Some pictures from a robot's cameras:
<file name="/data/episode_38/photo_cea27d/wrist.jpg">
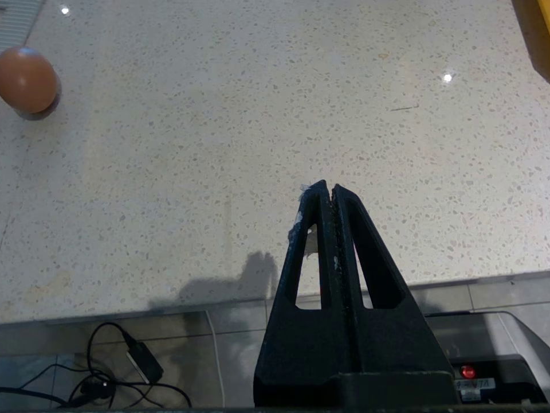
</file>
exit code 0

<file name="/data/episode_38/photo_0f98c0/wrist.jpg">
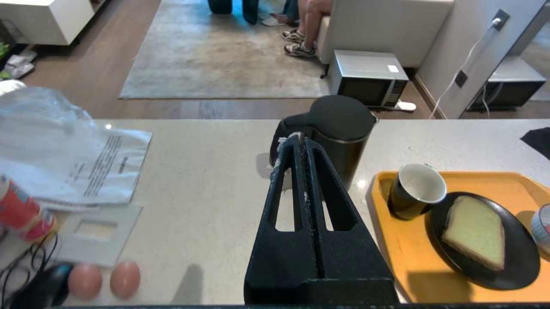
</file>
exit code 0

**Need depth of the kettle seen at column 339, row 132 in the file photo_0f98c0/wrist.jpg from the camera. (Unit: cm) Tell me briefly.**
Somewhere near 46.7 centimetres.

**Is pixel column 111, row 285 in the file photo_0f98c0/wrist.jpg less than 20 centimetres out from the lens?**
No.

